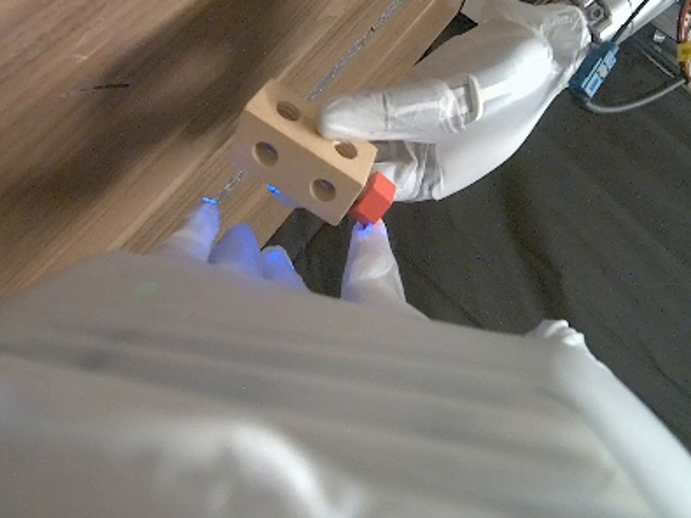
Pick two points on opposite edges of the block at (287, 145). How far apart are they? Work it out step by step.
Actual size ≈ 6.5 cm
Edge pixels: (241, 114), (359, 195)
Size in pixels = √((359 − 241)² + (195 − 114)²) = 143 px
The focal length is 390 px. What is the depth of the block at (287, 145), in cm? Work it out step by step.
Distance from the camera = focal length × actual size ÷ size in pixels = 390 × 6.5 ÷ 143 = 17.7 cm
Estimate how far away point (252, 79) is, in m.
0.316
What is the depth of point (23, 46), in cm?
15.8
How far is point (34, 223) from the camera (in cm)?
21.6
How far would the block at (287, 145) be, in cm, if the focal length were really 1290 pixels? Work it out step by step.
Distance from the camera = focal length × actual size ÷ size in pixels = 1290 × 6.5 ÷ 143 = 58.6 cm
